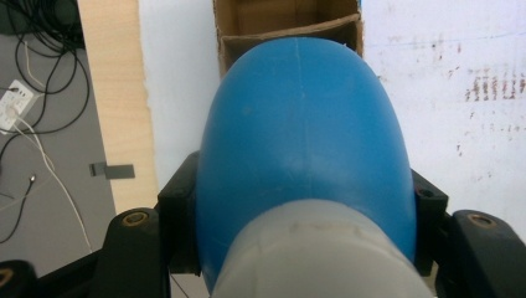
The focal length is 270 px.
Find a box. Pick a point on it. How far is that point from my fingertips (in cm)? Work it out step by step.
Where the fingertips would meet: at (285, 167), depth ≈ 11.4 cm
Box: at (254, 21), depth ≈ 33.8 cm
Ahead = object depth − fingertip depth = 33.8 − 11.4 = 22.4 cm
Right of the fingertips ≈ -2.0 cm
Down from the fingertips ≈ -16.9 cm
Total distance = √(ahead² + right² + down²) = √(22.4² + (-2.0)² + (-16.9)²) = 28.1 cm
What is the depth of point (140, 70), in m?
0.38
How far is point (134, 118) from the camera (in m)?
0.40
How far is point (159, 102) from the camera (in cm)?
37.6
